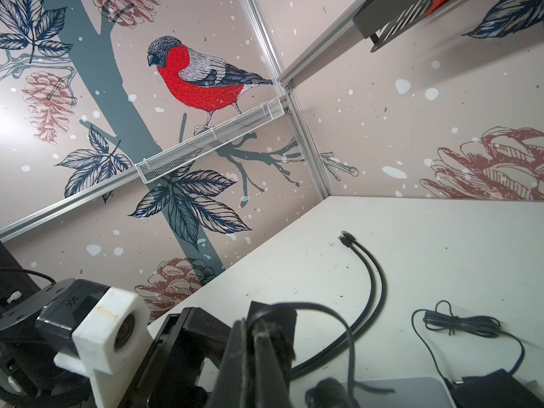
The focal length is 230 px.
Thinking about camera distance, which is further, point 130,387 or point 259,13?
point 259,13

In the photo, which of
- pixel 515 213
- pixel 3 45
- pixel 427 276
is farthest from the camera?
pixel 3 45

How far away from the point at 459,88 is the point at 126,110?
77.3cm

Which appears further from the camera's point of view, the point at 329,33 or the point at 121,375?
the point at 329,33

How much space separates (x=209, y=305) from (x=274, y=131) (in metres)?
0.564

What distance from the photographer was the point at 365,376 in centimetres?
28.0

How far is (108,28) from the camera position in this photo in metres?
0.575

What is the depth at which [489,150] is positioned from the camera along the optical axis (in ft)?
1.557

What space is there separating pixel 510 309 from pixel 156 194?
722 millimetres

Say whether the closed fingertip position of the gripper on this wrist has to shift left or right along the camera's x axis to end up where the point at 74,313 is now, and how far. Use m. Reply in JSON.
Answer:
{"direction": "left", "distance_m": 0.096}

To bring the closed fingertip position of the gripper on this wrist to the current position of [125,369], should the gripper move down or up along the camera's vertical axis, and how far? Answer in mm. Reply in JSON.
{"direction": "down", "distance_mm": 57}

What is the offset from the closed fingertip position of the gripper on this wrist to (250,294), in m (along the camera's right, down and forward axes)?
(-0.041, 0.144, 0.425)

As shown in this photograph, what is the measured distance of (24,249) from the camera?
515 mm

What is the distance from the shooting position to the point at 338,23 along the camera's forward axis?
1.684ft

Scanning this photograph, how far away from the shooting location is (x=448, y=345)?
27.8 cm

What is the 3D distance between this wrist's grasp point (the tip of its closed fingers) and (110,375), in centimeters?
10.8

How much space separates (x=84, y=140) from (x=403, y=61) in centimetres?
79.2

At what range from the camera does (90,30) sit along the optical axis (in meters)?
0.558

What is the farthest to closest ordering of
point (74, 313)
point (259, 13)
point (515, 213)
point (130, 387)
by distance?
point (259, 13) > point (515, 213) > point (130, 387) > point (74, 313)

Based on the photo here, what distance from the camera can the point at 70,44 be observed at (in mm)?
539

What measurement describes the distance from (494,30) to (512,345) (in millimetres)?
431

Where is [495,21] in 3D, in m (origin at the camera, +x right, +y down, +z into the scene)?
(0.347, -0.268, 0.393)

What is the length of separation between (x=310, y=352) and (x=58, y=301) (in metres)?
0.315

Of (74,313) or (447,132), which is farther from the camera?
(447,132)

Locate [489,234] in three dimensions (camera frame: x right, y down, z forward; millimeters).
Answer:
(335, 44, 395)

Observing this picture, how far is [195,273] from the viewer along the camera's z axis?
71.0 cm

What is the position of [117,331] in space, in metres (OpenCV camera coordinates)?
(-0.086, 0.066, 0.120)
